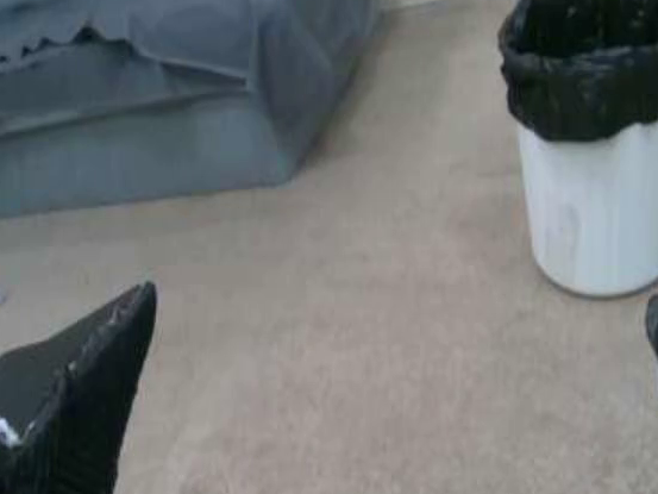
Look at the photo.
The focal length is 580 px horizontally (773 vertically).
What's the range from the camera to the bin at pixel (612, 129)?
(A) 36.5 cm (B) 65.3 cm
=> (B)
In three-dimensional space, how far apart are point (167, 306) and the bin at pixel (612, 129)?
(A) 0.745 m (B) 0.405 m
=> (A)
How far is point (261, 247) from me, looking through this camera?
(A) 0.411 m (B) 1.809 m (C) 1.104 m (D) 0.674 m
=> (C)
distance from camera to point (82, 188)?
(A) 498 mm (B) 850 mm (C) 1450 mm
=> (C)
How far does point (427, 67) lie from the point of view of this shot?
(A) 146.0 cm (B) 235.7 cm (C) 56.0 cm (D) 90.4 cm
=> (A)
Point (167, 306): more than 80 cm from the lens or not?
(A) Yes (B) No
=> (A)
